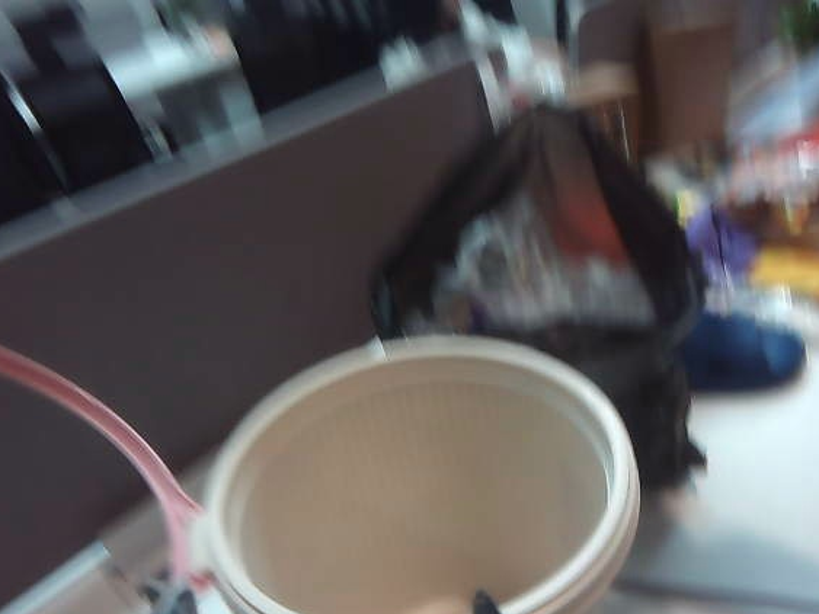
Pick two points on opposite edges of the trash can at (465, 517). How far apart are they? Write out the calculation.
True size ~ 23.8 cm
Opposite edges: (205, 517), (637, 517)
Size in the image = 637 - 205 = 432 px
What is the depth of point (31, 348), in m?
0.617
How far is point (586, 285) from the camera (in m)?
0.557
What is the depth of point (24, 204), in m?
2.626
